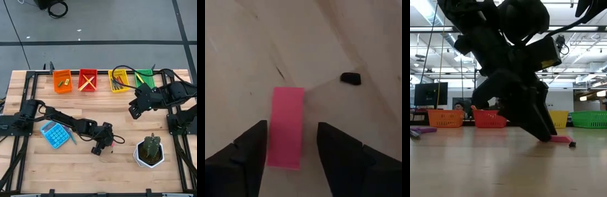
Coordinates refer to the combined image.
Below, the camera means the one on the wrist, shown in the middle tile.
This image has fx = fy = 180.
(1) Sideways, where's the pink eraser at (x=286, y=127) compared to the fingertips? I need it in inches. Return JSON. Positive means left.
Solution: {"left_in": 0.2}
